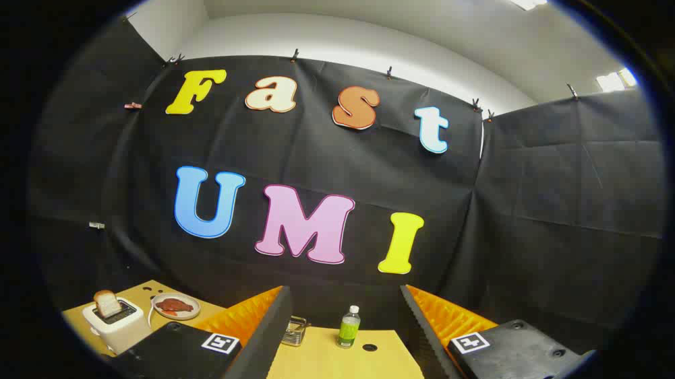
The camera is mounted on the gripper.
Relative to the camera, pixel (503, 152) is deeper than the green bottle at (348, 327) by 274 mm.
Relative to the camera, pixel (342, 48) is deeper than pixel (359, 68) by 331 mm.
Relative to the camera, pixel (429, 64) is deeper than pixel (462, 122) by 459 mm.
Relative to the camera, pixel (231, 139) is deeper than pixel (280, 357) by 369 mm.
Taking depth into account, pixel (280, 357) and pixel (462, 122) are 1418 mm apart.
